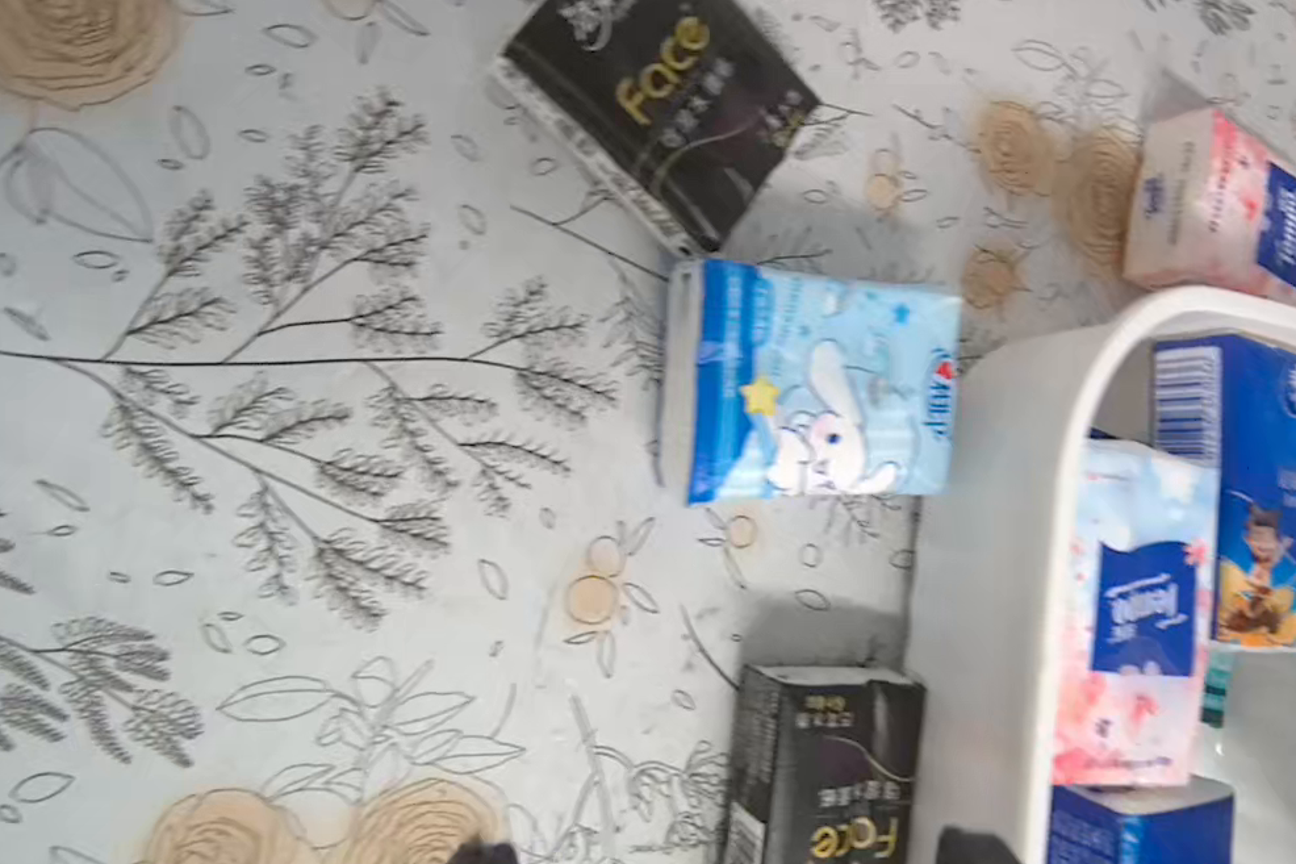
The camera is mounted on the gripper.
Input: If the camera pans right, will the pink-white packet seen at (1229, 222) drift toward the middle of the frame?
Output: yes
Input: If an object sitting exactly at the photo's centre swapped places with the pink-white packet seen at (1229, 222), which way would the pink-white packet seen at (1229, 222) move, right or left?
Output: left
